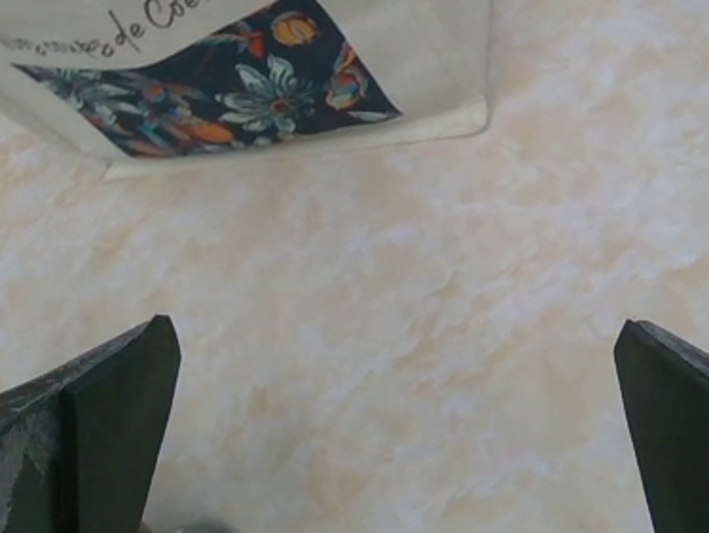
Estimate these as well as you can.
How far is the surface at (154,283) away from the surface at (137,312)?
The straight-line distance between the surface at (154,283) and the surface at (137,312) is 24 mm.
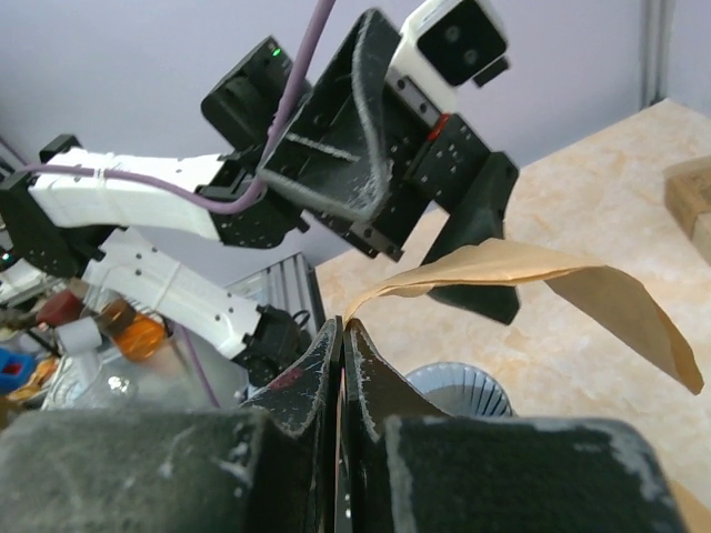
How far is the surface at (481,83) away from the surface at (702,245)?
The straight-line distance between the surface at (481,83) and the surface at (702,245) is 442 mm.
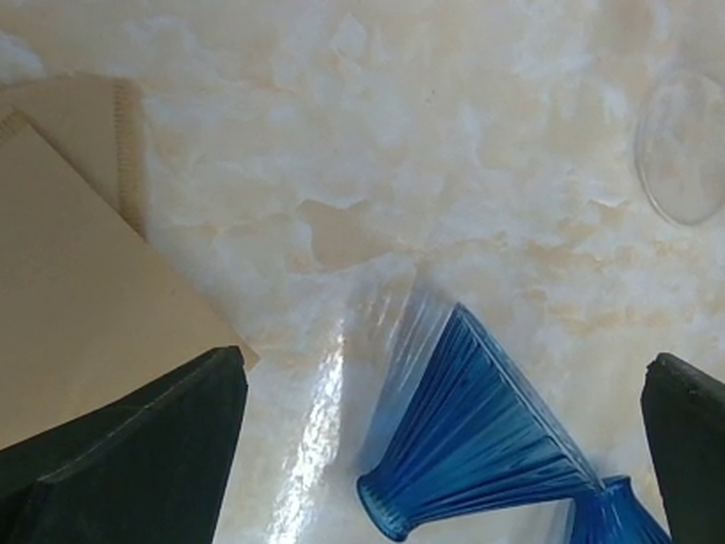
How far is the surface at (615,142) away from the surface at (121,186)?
The straight-line distance between the surface at (615,142) and the surface at (121,186) is 236 mm.
